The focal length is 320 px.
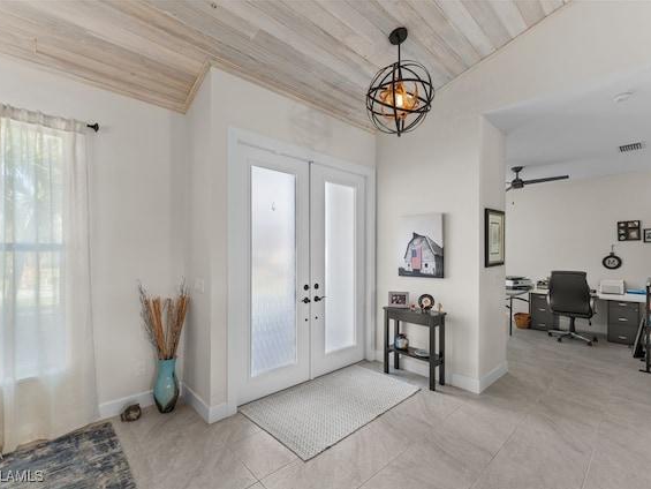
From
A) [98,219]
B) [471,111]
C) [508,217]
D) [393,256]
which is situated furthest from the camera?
[508,217]

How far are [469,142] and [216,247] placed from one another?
8.70ft

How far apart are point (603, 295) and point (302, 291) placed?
4733mm

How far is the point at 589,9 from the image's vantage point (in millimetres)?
2584

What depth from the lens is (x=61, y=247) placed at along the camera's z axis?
2.52m

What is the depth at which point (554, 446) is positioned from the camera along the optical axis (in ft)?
7.53

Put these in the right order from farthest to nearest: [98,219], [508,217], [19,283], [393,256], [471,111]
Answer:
[508,217], [393,256], [471,111], [98,219], [19,283]

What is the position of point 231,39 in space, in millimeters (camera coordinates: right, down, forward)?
(-721, -1567, 2504)

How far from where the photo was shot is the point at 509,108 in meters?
3.08

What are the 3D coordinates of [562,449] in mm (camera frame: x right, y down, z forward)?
(1690, 1455, 2268)

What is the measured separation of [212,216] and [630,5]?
11.9 ft

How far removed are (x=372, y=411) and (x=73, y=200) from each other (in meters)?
2.98

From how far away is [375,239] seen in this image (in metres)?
4.11

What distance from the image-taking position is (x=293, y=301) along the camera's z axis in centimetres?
334

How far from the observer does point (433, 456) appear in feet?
7.27

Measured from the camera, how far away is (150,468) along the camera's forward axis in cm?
213

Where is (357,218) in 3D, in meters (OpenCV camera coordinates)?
(0.40, -0.32, 3.97)

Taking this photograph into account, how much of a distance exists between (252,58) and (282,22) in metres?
0.40

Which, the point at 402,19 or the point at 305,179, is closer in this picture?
the point at 402,19

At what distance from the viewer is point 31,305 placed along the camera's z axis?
2.38 metres

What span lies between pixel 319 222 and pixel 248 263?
3.17ft

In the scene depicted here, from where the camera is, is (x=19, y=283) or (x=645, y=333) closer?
(x=19, y=283)

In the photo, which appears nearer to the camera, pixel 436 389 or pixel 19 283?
pixel 19 283
